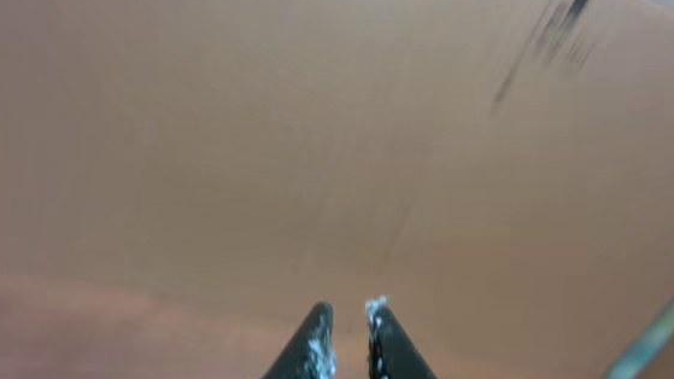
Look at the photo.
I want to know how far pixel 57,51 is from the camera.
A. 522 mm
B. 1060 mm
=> A.
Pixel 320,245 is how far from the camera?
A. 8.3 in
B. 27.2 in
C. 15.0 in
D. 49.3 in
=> B.
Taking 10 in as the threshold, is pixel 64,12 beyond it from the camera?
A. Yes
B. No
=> A.
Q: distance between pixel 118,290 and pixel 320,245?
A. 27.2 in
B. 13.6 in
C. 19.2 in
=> B.
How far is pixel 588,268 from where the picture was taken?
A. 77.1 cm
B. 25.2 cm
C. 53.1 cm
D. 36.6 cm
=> A.
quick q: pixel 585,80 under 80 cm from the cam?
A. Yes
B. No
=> A.
